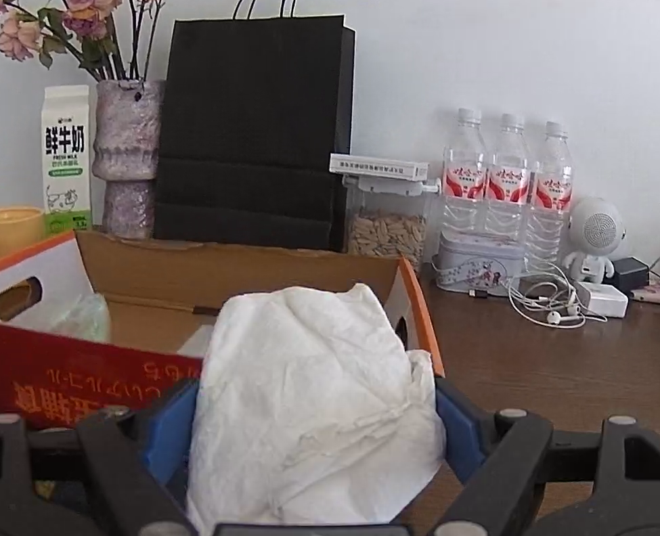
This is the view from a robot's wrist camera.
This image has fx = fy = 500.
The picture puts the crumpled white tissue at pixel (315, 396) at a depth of 13 centimeters.
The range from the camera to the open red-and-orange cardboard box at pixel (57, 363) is 24 centimeters.
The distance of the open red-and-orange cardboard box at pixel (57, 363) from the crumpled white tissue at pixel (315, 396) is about 18 centimeters.
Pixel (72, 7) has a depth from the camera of 53 centimeters.
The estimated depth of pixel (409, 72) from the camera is 68 centimeters.
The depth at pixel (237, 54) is 62 centimeters.
